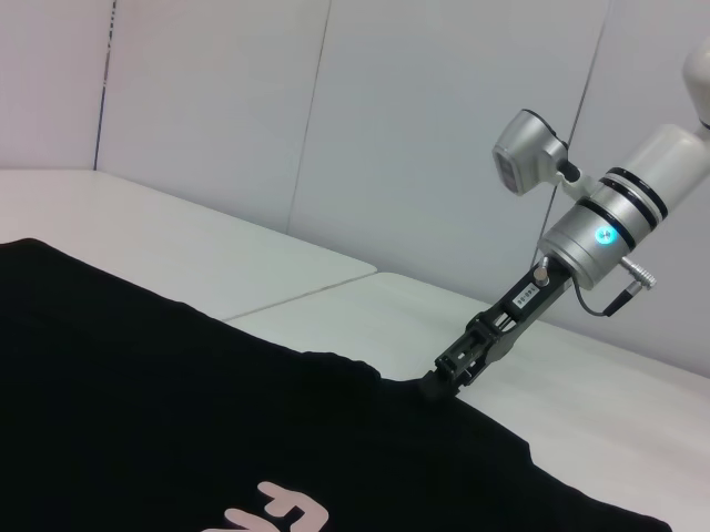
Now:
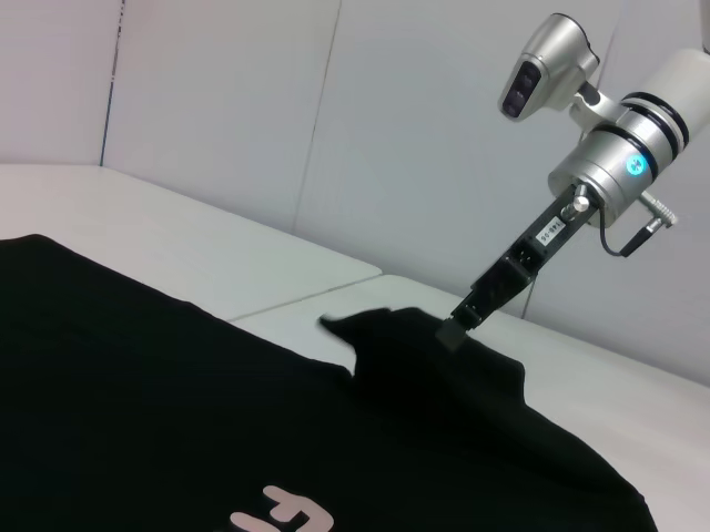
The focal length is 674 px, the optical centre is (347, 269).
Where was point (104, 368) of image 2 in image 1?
[100, 369]
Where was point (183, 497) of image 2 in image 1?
[179, 494]
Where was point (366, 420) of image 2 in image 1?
[361, 416]
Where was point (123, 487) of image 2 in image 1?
[119, 485]
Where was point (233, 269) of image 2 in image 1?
[228, 270]
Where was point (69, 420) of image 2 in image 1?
[65, 421]
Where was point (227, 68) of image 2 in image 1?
[219, 69]
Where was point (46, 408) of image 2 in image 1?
[41, 410]
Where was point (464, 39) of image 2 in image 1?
[454, 36]
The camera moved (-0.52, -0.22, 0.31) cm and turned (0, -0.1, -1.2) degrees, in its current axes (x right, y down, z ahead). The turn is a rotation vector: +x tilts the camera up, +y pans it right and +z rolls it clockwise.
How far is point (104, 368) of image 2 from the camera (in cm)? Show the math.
Same point in image 1: (100, 369)
Lens distortion: small
Corrected for the turn = (100, 369) rotated by (0, 0.1, 1.2) degrees = (99, 364)
Parallax in x = 99 - 104 = -5 px, too small to triangulate
Depth by eye ~ 48.4 cm
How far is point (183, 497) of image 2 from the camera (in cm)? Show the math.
Same point in image 1: (179, 494)
Lens distortion: small
Corrected for the turn = (179, 494) rotated by (0, 0.1, 1.2) degrees = (176, 490)
Parallax in x = 176 - 183 = -7 px, too small to triangulate
Depth by eye ~ 36.8 cm
